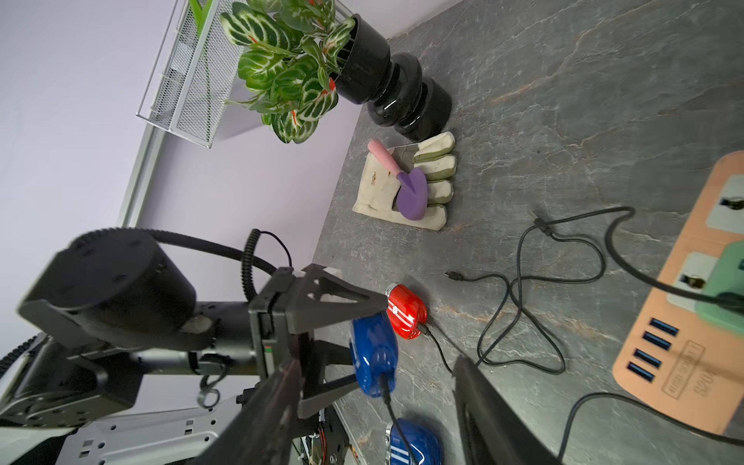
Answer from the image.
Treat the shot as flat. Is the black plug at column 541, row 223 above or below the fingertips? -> above
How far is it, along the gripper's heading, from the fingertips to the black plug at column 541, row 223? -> 169 millimetres
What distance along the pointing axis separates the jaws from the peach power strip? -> 46 millimetres
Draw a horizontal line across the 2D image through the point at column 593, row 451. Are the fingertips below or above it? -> above
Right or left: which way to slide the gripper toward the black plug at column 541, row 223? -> right
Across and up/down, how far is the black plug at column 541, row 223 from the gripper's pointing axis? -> 162 millimetres right; 25 millimetres down
